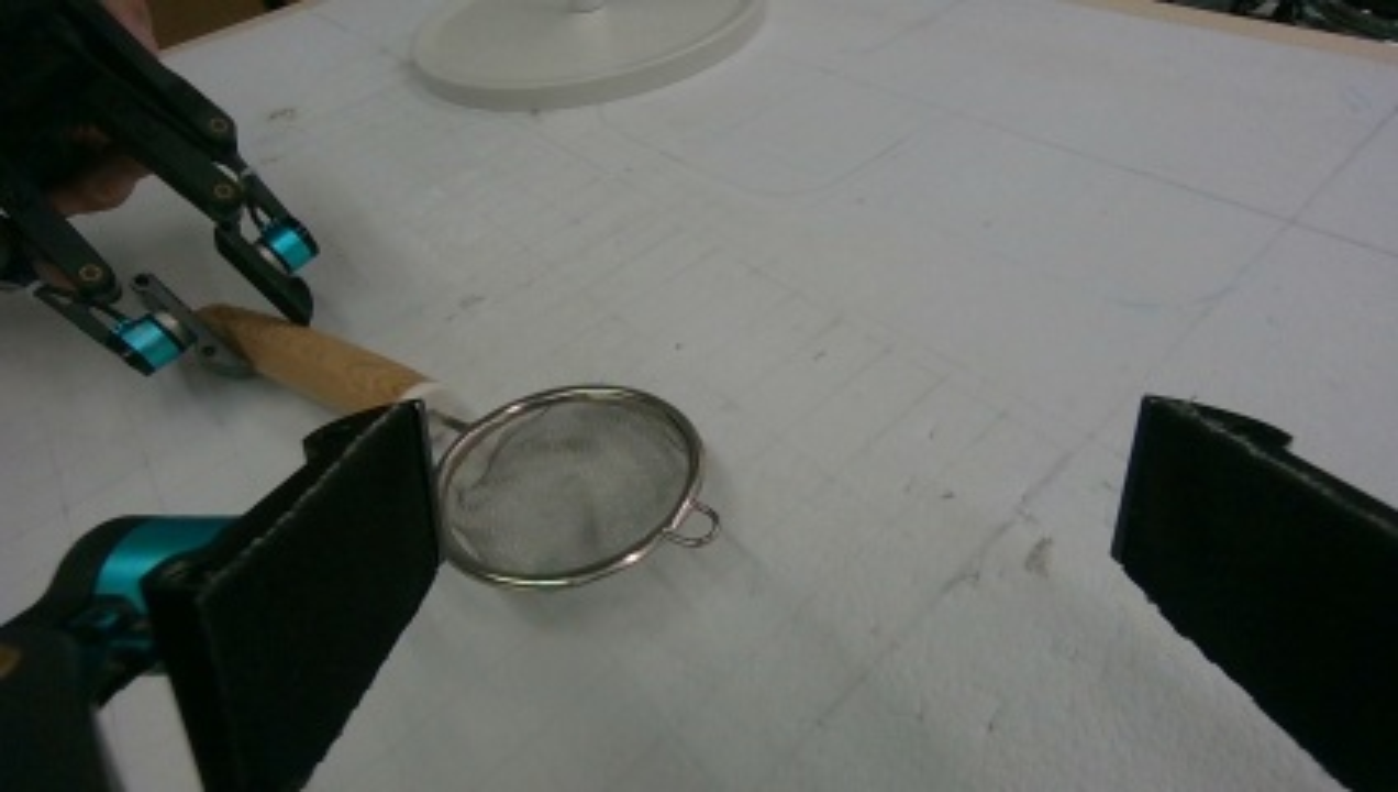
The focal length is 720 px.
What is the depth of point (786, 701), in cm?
14.7
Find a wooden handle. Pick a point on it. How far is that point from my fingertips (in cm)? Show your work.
Where the fingertips would meet: pixel (754, 437), depth ≈ 11.2 cm
Wooden handle: pixel (318, 364), depth ≈ 21.7 cm
Ahead = object depth - fingertip depth = 21.7 - 11.2 = 10.5 cm
Right of the fingertips ≈ -12.4 cm
Down from the fingertips ≈ -1.6 cm
Distance = sqrt(ahead^2 + right^2 + down^2) = sqrt(10.5^2 + (-12.4)^2 + (-1.6)^2) = 16.3 cm
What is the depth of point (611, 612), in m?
0.167
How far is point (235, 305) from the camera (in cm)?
27.5
